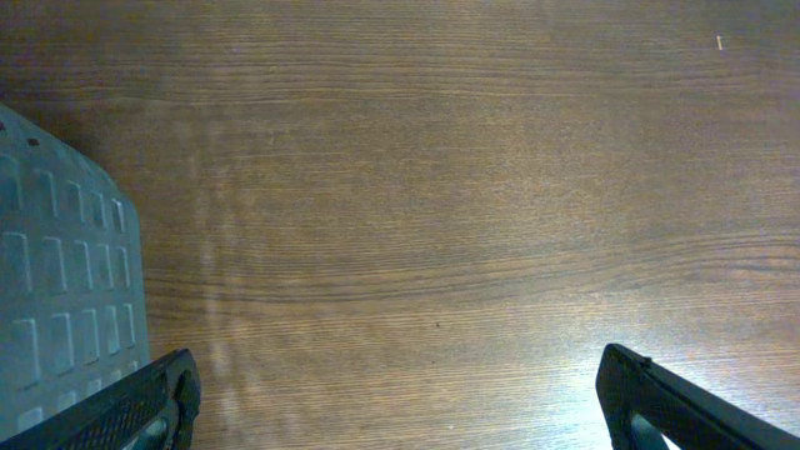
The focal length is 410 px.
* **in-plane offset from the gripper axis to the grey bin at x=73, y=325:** 17.4 centimeters to the left, 6.9 centimeters down
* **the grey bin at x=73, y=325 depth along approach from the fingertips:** 9.7 centimeters
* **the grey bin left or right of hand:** left
